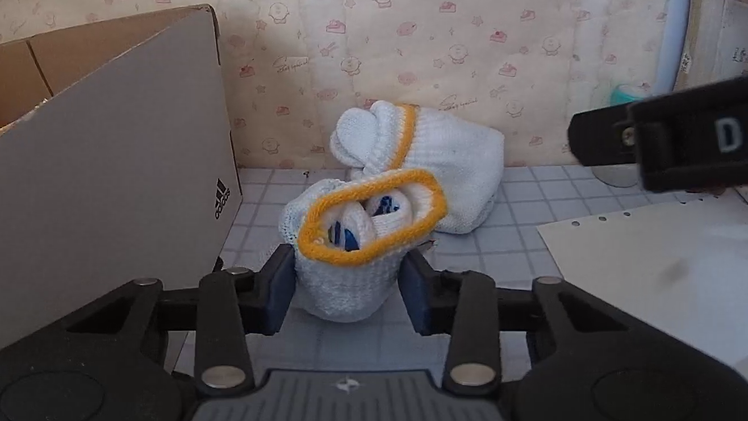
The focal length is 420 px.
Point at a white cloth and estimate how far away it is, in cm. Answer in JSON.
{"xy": [338, 292], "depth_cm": 12.6}
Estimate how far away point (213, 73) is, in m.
0.198
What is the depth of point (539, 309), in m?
0.081
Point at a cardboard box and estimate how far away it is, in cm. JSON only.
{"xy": [108, 182], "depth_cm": 11.2}
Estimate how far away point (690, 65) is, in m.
0.192
